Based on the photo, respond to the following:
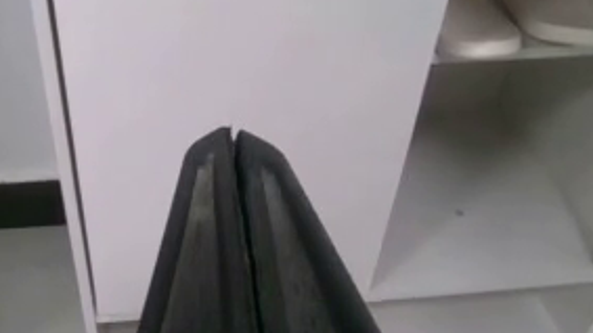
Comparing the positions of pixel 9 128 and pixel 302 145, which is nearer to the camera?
pixel 302 145

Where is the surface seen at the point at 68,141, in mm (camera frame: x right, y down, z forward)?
(-150, -17, 434)

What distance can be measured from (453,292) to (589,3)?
261 millimetres

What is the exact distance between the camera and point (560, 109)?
725 mm

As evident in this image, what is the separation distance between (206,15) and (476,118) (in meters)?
0.464

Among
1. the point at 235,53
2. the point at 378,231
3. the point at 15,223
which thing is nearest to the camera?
the point at 235,53

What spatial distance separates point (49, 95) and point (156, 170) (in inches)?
3.71

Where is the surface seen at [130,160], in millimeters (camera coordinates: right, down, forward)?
(-113, -4, 456)

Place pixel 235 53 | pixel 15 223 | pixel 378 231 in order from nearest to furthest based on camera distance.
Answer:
pixel 235 53 → pixel 378 231 → pixel 15 223

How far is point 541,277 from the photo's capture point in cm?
65.1

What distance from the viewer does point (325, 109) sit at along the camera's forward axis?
0.470 metres

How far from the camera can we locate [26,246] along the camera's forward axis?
761 mm

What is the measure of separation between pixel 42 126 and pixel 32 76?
64 mm

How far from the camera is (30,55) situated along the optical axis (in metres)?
0.663

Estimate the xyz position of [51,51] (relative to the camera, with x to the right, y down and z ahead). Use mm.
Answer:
(-145, -69, 390)

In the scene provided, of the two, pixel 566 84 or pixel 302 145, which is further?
pixel 566 84

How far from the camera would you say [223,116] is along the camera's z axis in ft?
1.483

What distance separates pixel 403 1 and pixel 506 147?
0.378 metres

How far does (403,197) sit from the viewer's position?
27.46 inches

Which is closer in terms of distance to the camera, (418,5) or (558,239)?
(418,5)

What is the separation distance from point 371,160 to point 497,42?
0.124m

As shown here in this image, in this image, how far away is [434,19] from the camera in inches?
17.47

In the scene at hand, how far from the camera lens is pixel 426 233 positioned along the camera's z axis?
26.31 inches
